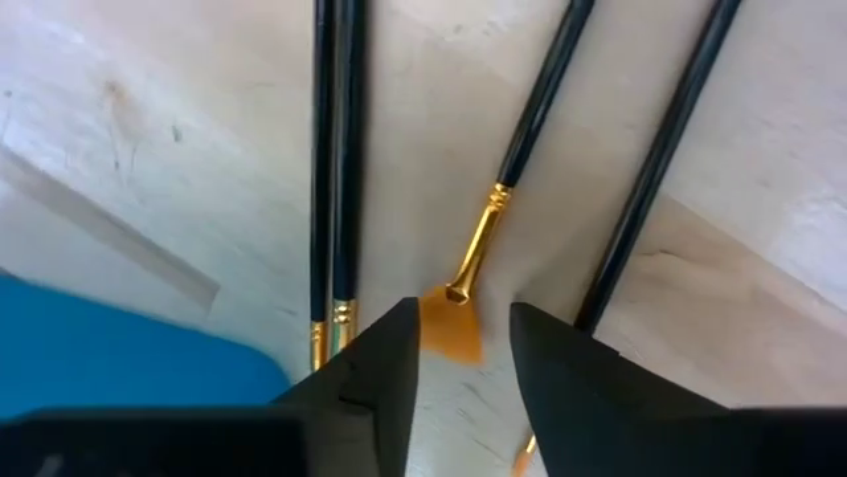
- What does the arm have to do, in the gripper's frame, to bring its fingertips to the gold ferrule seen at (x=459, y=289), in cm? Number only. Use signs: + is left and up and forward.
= [0.2, 0.8, -0.1]
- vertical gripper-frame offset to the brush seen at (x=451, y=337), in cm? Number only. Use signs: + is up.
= -0.6
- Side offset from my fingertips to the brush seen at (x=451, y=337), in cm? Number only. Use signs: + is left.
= 0.4
